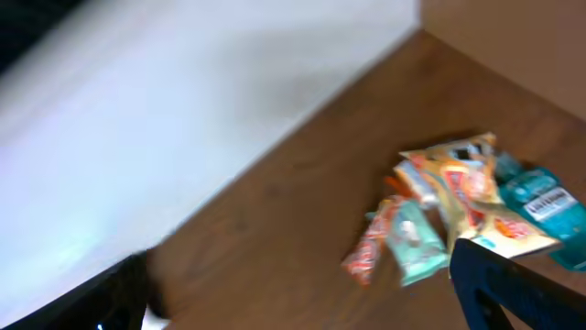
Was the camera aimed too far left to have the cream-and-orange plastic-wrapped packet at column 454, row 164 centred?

yes

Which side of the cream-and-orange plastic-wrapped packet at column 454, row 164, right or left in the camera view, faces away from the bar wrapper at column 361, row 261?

right

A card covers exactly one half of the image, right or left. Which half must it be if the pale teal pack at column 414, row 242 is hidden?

right

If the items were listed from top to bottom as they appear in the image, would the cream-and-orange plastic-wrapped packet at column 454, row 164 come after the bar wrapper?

no

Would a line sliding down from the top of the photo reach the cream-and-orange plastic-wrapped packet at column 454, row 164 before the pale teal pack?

yes

